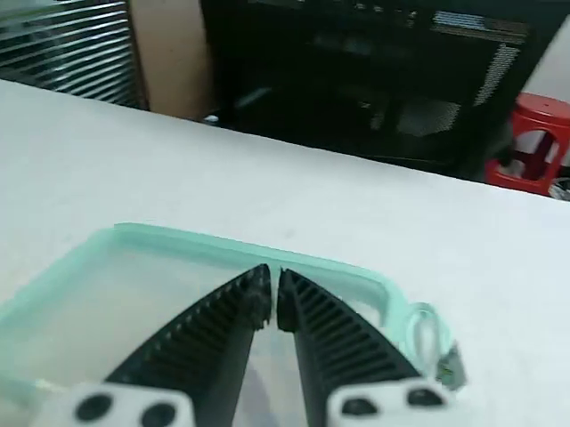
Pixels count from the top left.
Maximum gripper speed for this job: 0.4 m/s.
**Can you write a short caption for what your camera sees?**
A robot gripper with black fingers reaches over a translucent, mint-rimmed container on a white surface.

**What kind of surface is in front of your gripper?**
It is a plain white, flat surface like a tabletop.

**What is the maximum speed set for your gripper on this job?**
The maximum gripper speed is set to 0.4 m/s.

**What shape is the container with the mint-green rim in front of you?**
Rectangular with rounded corners

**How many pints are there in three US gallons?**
There are 24 US pints in three US gallons.

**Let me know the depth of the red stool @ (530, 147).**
It's about 161.8 cm away.

